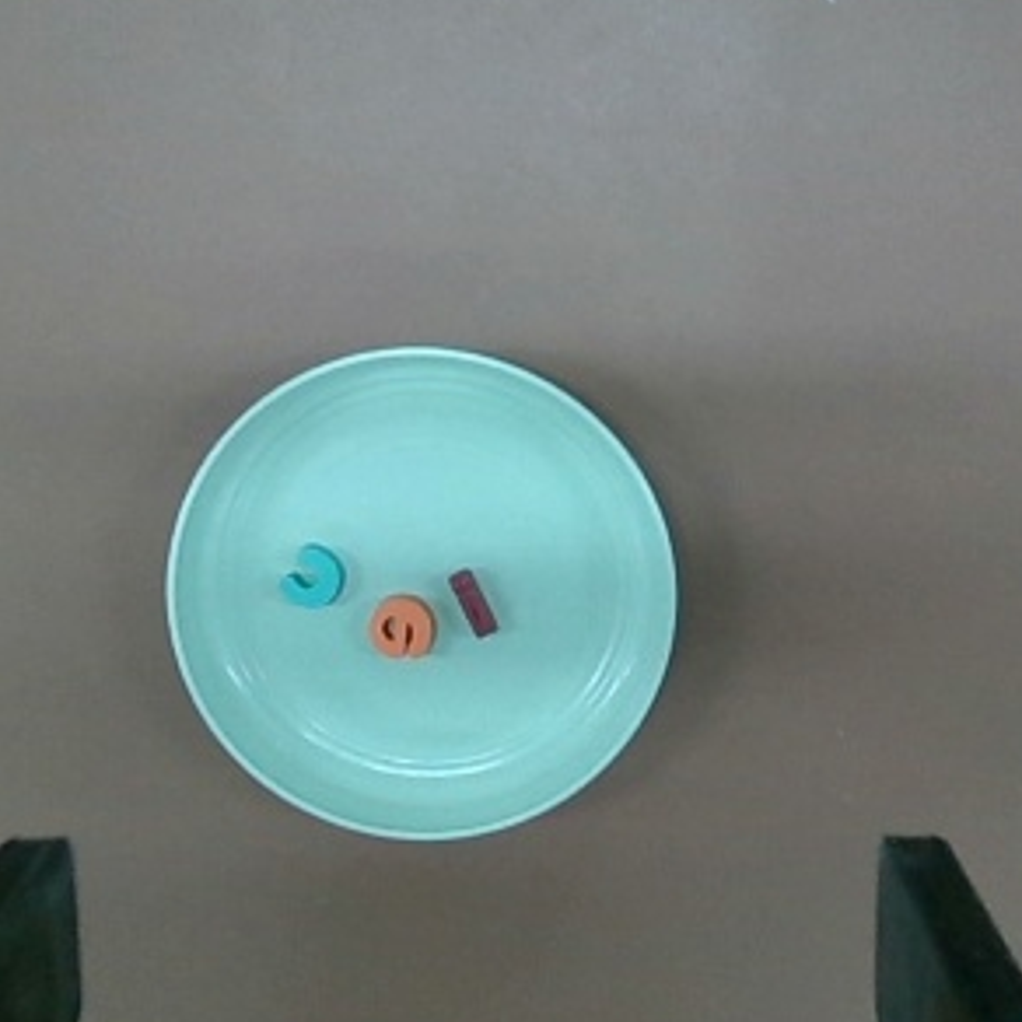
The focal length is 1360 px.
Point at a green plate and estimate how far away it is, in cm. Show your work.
Location: (428, 463)
Opposite edges: (169, 595), (673, 595)
Size in pixels = 673 - 169 = 504 px
Physical size ~ 19.6 cm
Depth = focal length * physical size / size in pixels = 1360 * 19.6 / 504 = 52.9 cm
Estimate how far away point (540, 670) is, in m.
0.547
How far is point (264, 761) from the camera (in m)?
0.534
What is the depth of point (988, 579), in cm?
55.1
